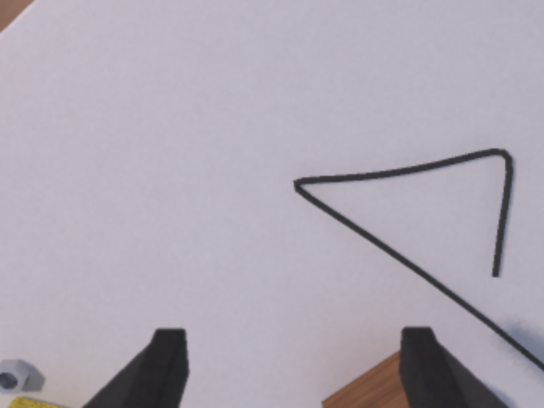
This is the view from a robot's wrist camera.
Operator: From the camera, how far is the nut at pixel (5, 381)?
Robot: 300 mm
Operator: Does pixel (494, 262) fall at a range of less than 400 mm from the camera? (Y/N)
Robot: Y
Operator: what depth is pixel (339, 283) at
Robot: 280 mm
